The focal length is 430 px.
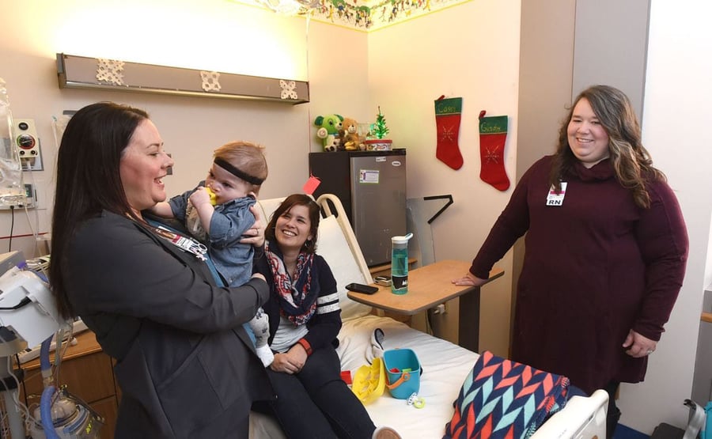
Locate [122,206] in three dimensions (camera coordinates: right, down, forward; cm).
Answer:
(-52, -3, 97)

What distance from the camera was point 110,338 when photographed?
982 mm

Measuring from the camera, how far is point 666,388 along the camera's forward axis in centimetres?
215

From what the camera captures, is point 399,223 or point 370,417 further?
point 399,223

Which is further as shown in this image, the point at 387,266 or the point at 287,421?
the point at 387,266

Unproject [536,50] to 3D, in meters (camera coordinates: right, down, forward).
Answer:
(1.04, -0.97, 2.49)

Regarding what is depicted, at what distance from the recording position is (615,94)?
1612mm

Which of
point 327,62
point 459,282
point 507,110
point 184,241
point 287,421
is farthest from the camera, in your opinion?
point 327,62

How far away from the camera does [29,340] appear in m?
1.11

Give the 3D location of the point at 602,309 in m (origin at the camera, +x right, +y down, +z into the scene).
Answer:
(0.93, 0.34, 1.64)

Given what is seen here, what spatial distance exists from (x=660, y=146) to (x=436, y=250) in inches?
61.6

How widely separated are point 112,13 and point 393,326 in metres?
2.28

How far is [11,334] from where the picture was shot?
1.19 meters

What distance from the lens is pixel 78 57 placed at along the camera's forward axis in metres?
2.17

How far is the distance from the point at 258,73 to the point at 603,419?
2.72 m

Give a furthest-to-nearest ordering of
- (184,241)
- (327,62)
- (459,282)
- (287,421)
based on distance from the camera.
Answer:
(327,62) > (459,282) > (287,421) > (184,241)

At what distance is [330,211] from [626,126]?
167cm

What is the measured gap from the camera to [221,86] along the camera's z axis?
2.65 metres

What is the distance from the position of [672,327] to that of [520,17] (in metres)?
1.87

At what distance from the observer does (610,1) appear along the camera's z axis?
2.15 m

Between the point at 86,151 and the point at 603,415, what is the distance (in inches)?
58.4

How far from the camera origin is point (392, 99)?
347cm
